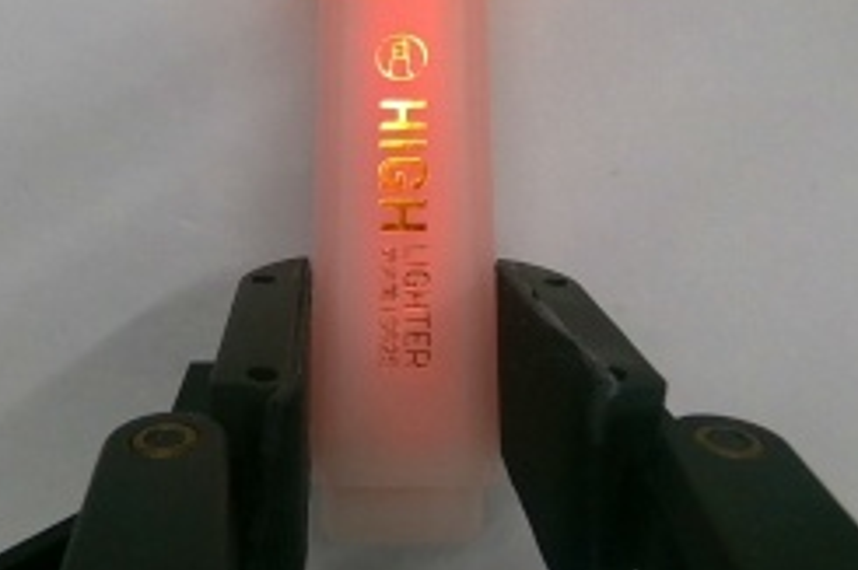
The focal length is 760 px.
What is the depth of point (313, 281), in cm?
9.7
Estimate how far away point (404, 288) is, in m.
0.092
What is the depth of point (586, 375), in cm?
7.7
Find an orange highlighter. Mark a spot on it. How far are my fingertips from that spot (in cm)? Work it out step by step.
Where the fingertips would meet: pixel (414, 369), depth ≈ 11.4 cm
Orange highlighter: pixel (404, 431), depth ≈ 9.3 cm
Ahead = object depth − fingertip depth = 9.3 − 11.4 = -2.1 cm
Right of the fingertips ≈ -0.3 cm
Down from the fingertips ≈ 0.6 cm
Total distance = √(ahead² + right² + down²) = √((-2.1)² + (-0.3)² + 0.6²) = 2.2 cm
